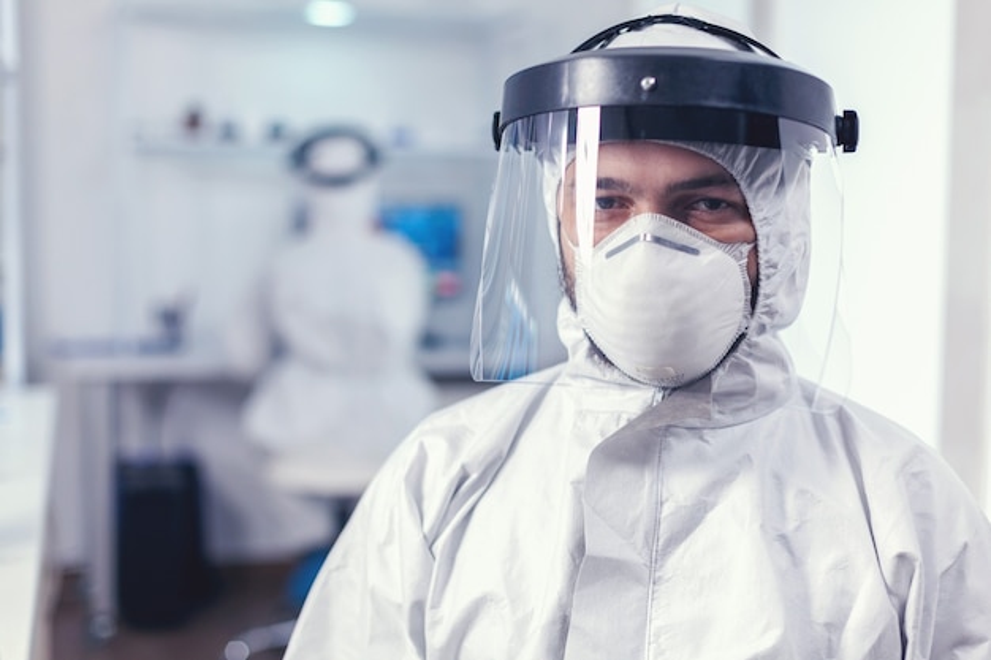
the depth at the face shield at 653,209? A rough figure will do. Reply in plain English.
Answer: Estimated at 1.2 meters.
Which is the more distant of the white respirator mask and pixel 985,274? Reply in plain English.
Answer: pixel 985,274
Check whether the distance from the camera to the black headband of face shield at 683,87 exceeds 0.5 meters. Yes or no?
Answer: Yes.
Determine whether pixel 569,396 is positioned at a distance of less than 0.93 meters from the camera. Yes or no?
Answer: No.
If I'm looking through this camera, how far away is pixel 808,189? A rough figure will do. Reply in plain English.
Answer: Maybe 1.3 meters.
